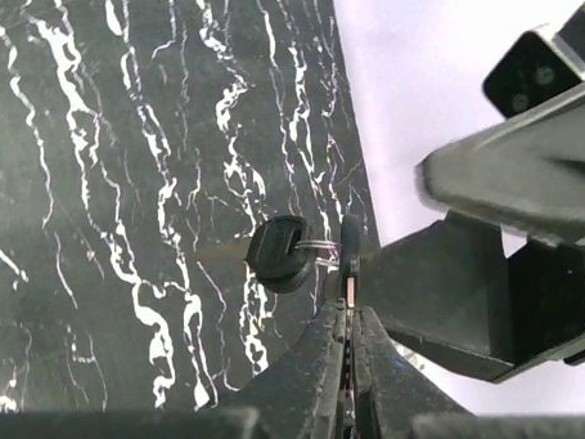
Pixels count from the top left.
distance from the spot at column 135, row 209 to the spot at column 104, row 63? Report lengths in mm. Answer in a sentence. distance from the spot at column 135, row 209 to the spot at column 104, row 63 is roughly 113 millimeters
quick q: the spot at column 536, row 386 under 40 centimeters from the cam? no
